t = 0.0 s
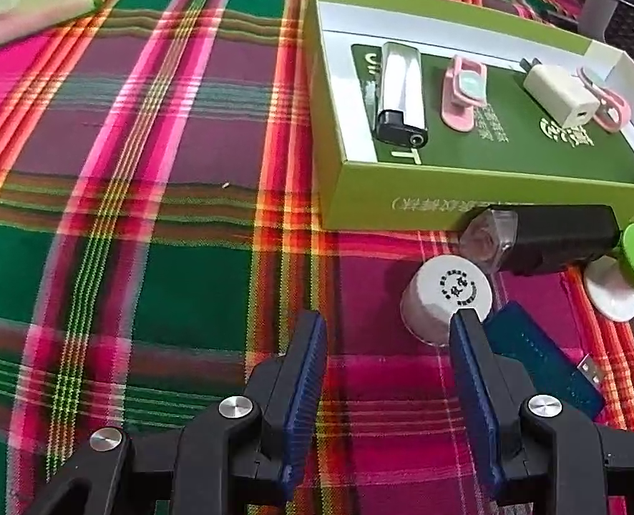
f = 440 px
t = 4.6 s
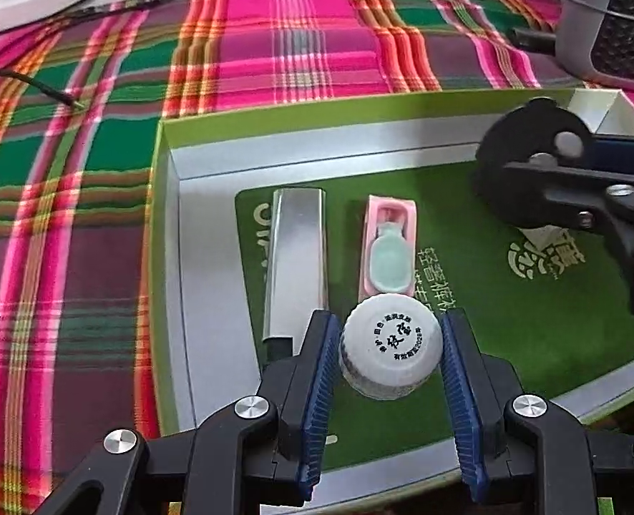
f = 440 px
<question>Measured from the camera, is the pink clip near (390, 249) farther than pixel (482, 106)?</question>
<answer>Nope</answer>
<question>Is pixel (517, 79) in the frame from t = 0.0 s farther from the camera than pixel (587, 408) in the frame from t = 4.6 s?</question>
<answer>Yep</answer>
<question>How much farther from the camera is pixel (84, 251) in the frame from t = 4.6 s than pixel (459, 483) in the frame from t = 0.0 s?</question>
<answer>2.1 inches</answer>
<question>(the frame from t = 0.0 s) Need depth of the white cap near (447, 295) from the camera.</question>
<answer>5.3 inches</answer>
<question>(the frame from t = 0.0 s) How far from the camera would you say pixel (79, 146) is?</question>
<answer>6.5 inches</answer>
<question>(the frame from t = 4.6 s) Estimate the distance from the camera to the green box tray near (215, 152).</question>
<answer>7.2 inches</answer>
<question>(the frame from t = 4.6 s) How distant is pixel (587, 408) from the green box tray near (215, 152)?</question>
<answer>7.2 inches</answer>
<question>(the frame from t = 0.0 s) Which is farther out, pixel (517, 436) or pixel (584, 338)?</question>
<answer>Pixel (584, 338)</answer>
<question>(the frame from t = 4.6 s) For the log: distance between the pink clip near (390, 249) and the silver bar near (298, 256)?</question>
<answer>1.3 inches</answer>
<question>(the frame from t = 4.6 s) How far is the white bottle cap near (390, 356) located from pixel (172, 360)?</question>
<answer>2.6 inches</answer>
